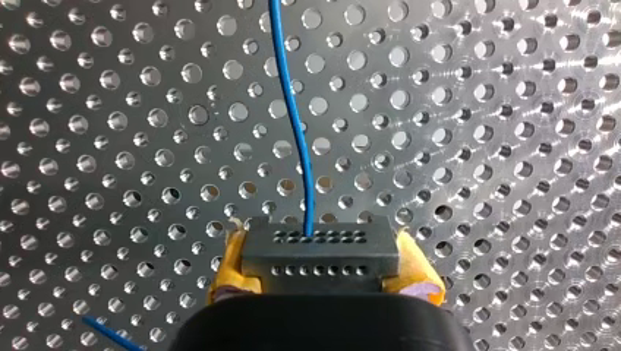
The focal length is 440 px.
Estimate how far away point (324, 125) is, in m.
0.219
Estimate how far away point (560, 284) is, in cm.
24.0
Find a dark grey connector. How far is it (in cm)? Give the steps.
Position in the image: (320, 242)
Edge pixels: (242, 255), (397, 255)
Span in the image = 397 - 242 = 155 px
Real span ≈ 4.1 cm
Depth = focal length * real span / span in the image = 440 * 4.1 / 155 = 11.6 cm
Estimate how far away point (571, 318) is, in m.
0.245
